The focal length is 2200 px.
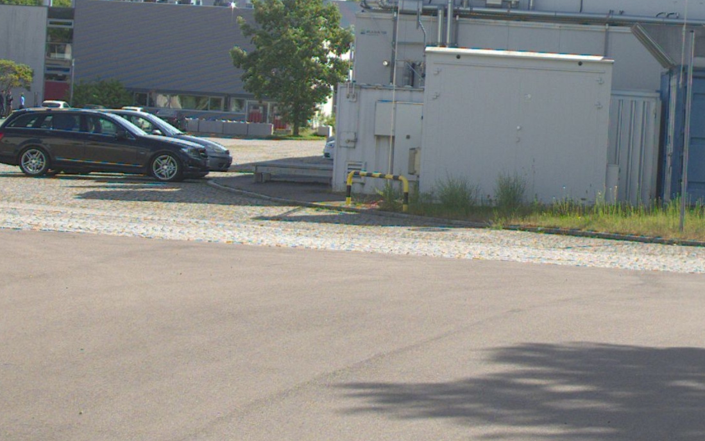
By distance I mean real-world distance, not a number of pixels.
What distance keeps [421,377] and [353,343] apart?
4.53 ft

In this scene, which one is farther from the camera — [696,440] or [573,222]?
[573,222]

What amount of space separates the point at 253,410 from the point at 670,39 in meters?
27.2

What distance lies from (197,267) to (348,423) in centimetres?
917

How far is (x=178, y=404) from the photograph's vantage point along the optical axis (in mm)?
10647

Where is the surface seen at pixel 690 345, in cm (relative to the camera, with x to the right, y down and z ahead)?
(225, 82, 1459)

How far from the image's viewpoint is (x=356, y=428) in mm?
10167

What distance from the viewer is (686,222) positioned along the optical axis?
32.5m

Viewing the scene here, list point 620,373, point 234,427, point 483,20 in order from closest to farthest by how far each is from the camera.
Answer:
point 234,427 → point 620,373 → point 483,20

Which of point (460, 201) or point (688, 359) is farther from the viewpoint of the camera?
point (460, 201)

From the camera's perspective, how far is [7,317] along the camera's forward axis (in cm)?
1401

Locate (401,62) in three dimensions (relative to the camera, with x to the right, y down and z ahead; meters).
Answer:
(0.95, -3.07, 42.93)

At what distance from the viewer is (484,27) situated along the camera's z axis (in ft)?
140

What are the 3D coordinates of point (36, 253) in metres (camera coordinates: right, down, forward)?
(-2.87, 0.30, 20.07)

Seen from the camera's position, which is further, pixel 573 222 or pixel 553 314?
pixel 573 222

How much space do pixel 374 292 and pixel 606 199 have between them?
1947 centimetres

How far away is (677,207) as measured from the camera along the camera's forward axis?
3354 centimetres

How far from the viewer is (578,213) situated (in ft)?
111

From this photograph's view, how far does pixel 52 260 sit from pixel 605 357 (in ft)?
23.7

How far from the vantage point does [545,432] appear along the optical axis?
34.4 feet

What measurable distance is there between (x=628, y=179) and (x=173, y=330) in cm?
2326

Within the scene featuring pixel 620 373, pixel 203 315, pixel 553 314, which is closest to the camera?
pixel 620 373

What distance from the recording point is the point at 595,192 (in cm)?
3619
